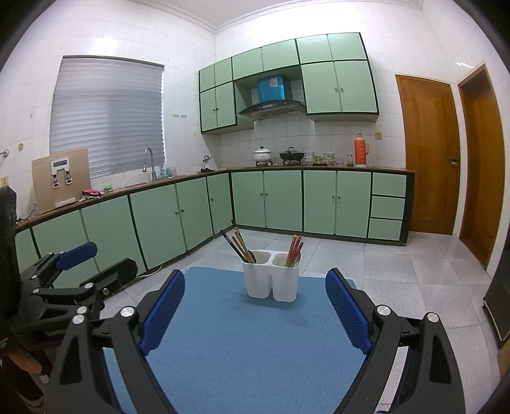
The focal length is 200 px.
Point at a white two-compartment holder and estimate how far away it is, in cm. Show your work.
Location: (270, 273)
Opposite edges: (243, 272), (298, 278)
Apparent size = √((298 - 243)² + (278 - 272)²) = 55 px
Real size ≈ 14.1 cm
Distance from the camera = focal length · real size / apparent size = 200 · 14.1 / 55 = 51.3 cm
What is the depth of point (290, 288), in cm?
46.9
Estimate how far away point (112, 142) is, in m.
1.487
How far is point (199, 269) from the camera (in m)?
0.678
